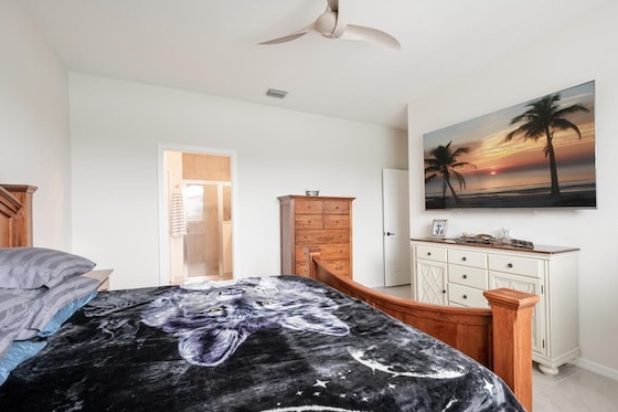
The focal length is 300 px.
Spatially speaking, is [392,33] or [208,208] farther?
[208,208]

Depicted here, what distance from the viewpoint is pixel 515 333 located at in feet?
3.30

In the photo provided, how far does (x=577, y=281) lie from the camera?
91.5 inches

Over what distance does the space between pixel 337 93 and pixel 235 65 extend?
131 centimetres

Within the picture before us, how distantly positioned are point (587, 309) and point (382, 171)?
335 centimetres

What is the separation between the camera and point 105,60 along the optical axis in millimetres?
3127

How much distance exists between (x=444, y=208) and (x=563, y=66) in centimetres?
165

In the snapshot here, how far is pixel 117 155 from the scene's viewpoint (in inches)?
141

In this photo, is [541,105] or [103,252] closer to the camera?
[541,105]

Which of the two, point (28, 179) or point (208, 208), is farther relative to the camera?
point (208, 208)

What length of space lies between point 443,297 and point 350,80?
2.59 meters

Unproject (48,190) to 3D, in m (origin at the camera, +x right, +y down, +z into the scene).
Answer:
(-2.25, -0.13, 2.72)

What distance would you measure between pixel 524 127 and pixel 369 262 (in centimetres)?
296

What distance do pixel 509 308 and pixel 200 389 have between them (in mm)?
1007

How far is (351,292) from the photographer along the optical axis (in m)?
1.86

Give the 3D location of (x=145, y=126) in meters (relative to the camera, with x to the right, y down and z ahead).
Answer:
(-1.93, -0.94, 3.70)

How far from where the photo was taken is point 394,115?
15.3 ft

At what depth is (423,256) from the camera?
3.29 m

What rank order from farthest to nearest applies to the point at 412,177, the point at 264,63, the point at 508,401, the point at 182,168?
the point at 182,168 → the point at 412,177 → the point at 264,63 → the point at 508,401

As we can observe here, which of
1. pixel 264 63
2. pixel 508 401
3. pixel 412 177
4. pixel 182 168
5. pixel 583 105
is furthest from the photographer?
pixel 182 168

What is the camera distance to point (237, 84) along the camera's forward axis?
3657 millimetres

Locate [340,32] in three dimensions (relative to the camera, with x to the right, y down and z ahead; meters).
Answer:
(0.22, -1.18, 2.10)

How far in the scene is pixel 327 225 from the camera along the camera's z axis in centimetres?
421
